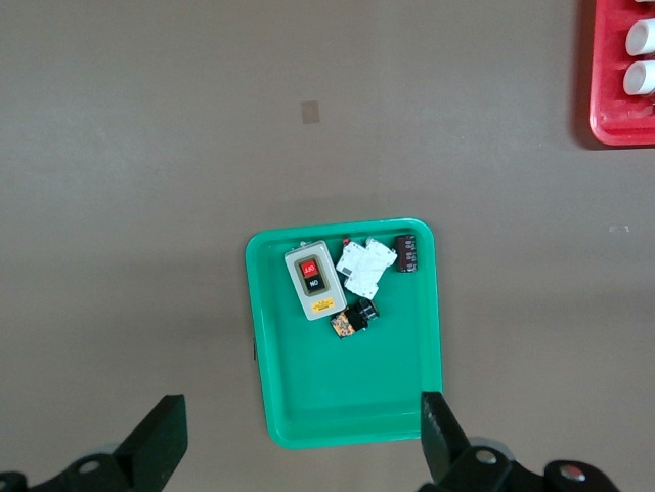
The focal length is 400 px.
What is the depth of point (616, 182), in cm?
56.5
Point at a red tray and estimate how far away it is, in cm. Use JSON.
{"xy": [621, 118], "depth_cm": 55.2}
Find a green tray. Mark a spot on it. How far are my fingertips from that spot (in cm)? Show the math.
Where the fingertips would meet: pixel (305, 400), depth ≈ 16.4 cm
Green tray: pixel (335, 392), depth ≈ 61.0 cm
Forward = object depth − fingertip depth = 61.0 − 16.4 = 44.6 cm
Right of the fingertips ≈ 1.7 cm
Down from the fingertips ≈ 15.6 cm
Straight-line distance = √(forward² + right² + down²) = √(44.6² + 1.7² + 15.6²) = 47.3 cm
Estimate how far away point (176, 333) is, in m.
0.599
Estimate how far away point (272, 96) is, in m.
0.546
